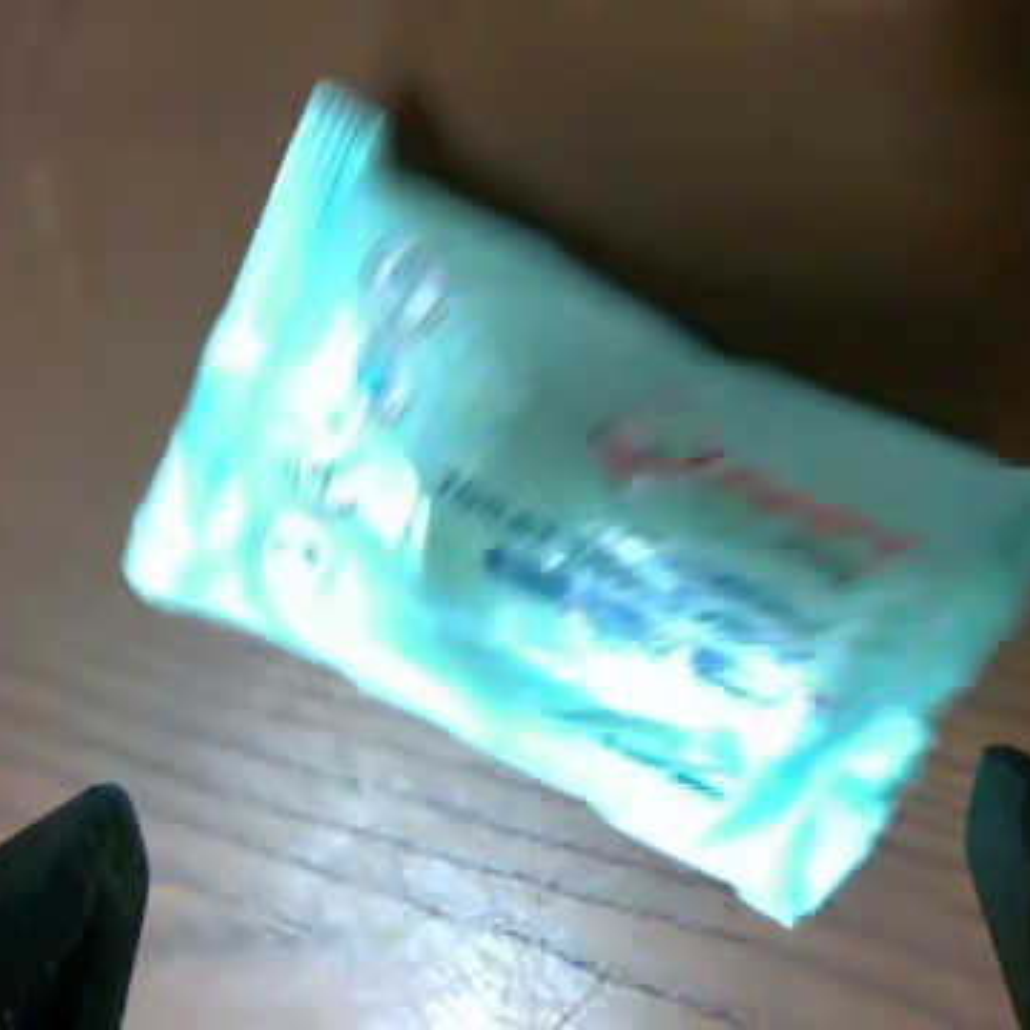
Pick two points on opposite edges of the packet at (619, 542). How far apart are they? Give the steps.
Actual span: about 12.7 cm
Opposite edges: (215, 329), (934, 708)
Span in pixels = sqrt((934 - 215)^2 + (708 - 329)^2) = 813 px
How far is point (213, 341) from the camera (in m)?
0.160
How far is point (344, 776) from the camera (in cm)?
17.0
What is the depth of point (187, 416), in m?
0.162
